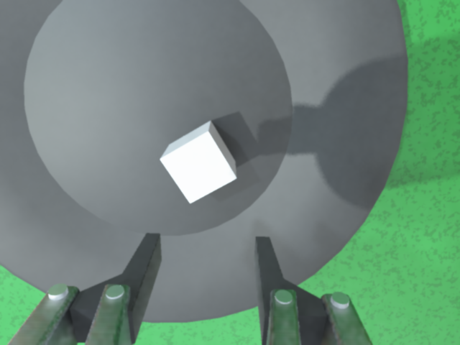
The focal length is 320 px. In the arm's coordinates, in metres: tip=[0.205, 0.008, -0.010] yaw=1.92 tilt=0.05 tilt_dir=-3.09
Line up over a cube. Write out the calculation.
Cube: at (200, 162)
Where the gripper would land: (213, 188)
Error right in the picture ≈ -0.007 m
Error up in the picture ≈ 0.013 m
Picture right, in the arm's axes = (cos(yaw), sin(yaw)) = (cos(1.92), sin(1.92)) = (-0.342, 0.940)
Picture up, in the arm's axes = (-sin(yaw), cos(yaw)) = (-0.940, -0.342)
Move = error right · picture right + error up · picture up = -0.007 · (-0.342, 0.940) + 0.013 · (-0.940, -0.342) = (-0.010, -0.011) m
New position = tip + move = (0.205, 0.008) + (-0.010, -0.011) = (0.195, -0.003) m
Distance to move = √((-0.010)² + (-0.011)²) = 0.015 m
Lined up already (within 0.02 m)? 0.015 < 0.02, so yes
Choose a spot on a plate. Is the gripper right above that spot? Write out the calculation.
Plate: at (159, 84)
Where the gripper would land: (213, 188)
Error right in the picture ≈ -0.032 m
Error up in the picture ≈ 0.050 m
Picture right, in the arm's axes = (cos(yaw), sin(yaw)) = (cos(1.92), sin(1.92)) = (-0.342, 0.940)
Picture up, in the arm's axes = (-sin(yaw), cos(yaw)) = (-0.940, -0.342)
Move = error right · picture right + error up · picture up = -0.032 · (-0.342, 0.940) + 0.050 · (-0.940, -0.342) = (-0.036, -0.047) m
New position = tip + move = (0.205, 0.008) + (-0.036, -0.047) = (0.169, -0.039) m
Distance to move = √((-0.036)² + (-0.047)²) = 0.059 m
Lined up (within 0.02 m)? 0.059 ≥ 0.02, so no
